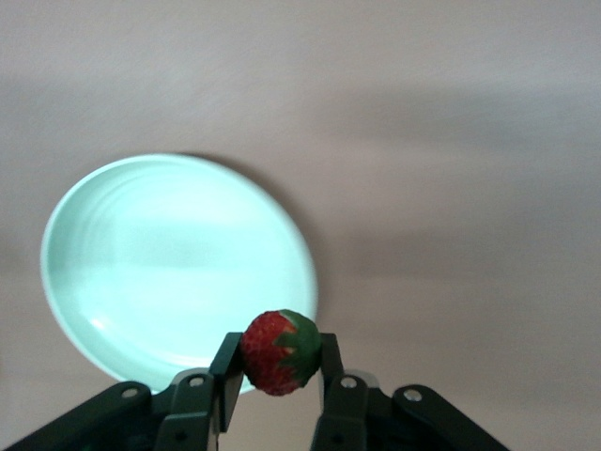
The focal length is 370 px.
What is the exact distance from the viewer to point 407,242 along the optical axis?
0.267 metres

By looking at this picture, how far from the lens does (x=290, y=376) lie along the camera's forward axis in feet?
0.436

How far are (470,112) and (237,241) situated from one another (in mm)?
182

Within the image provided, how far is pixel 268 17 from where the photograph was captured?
0.223m

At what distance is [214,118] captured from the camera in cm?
24.5

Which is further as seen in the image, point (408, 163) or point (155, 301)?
point (155, 301)

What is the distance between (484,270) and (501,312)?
0.134 feet

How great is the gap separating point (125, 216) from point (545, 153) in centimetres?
29.7

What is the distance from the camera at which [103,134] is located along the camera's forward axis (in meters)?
0.253

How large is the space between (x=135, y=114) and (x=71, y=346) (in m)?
0.213

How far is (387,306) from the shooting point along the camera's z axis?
0.286 meters

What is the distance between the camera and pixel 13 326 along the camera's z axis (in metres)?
0.314

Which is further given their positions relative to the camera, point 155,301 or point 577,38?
point 155,301

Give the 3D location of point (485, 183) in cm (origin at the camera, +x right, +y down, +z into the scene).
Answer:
(12.6, -3.2, 25.0)

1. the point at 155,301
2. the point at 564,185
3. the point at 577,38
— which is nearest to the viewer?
the point at 577,38

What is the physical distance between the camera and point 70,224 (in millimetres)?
259

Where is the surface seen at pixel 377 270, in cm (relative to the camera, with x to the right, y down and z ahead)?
(5.6, 3.1, 27.6)

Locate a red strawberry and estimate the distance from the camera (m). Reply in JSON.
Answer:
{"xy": [280, 352], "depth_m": 0.132}

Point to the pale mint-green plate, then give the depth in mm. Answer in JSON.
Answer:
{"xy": [179, 264], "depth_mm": 278}
